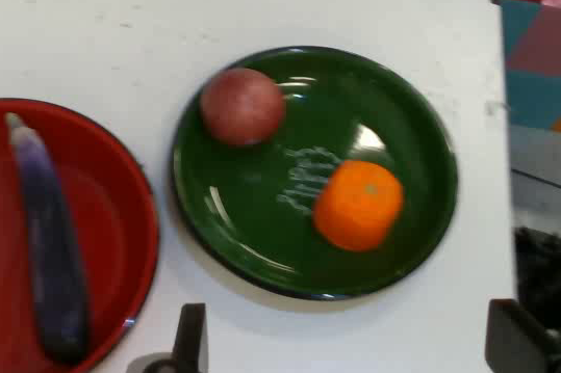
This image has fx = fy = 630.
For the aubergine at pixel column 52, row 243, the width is 3.3 centimeters.
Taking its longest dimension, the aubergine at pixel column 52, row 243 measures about 17.7 centimeters.
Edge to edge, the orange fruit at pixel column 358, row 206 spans 5.7 centimeters.
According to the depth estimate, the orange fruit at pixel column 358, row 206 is 45.1 centimeters from the camera.
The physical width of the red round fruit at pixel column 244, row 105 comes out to 6.7 centimeters.
